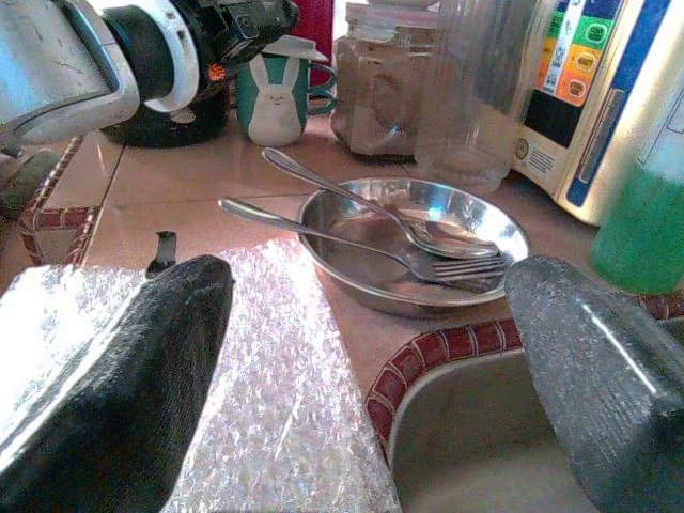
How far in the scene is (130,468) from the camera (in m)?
0.06

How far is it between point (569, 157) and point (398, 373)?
0.776 feet

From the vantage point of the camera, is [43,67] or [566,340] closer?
[566,340]

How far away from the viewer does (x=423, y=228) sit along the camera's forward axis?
33.2cm

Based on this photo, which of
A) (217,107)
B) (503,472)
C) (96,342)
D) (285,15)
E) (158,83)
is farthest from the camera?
(217,107)

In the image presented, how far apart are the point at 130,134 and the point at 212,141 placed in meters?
0.08

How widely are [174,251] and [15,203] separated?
16.9 centimetres

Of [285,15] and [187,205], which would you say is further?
[187,205]

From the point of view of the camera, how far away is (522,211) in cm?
38.3

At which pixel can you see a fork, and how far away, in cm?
(413,264), 30.6 cm

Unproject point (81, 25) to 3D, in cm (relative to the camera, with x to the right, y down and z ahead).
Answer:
(-11.9, -10.4, 19.8)

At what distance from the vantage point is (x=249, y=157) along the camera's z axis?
45.5 cm

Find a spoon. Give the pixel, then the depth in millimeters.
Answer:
[353,197], 332 millimeters

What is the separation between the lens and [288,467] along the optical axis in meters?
0.16

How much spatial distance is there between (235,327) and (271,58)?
30.1 cm

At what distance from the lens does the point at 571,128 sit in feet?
1.11

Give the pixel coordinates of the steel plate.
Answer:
[369,265]

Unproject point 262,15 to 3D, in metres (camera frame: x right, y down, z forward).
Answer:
(-0.047, -0.145, 0.263)

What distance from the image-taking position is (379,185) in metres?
0.35

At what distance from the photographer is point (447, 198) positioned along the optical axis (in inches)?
13.61
